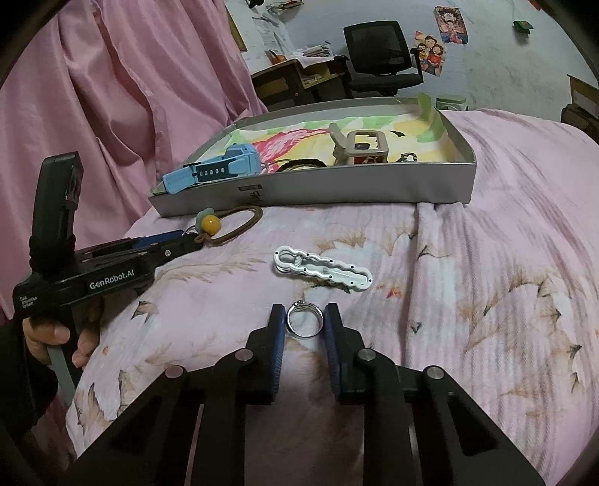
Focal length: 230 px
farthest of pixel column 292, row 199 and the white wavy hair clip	pixel column 292, row 199
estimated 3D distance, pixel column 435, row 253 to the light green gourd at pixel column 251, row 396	not in view
